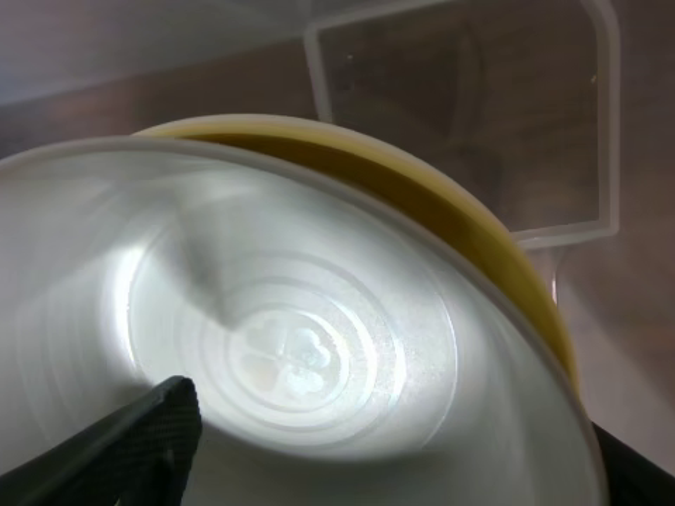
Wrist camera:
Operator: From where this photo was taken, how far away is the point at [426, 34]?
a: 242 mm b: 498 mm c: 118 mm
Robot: c: 118 mm
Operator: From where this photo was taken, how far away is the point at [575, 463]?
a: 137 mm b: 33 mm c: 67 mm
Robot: c: 67 mm
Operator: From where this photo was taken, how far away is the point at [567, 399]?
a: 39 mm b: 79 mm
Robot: b: 79 mm
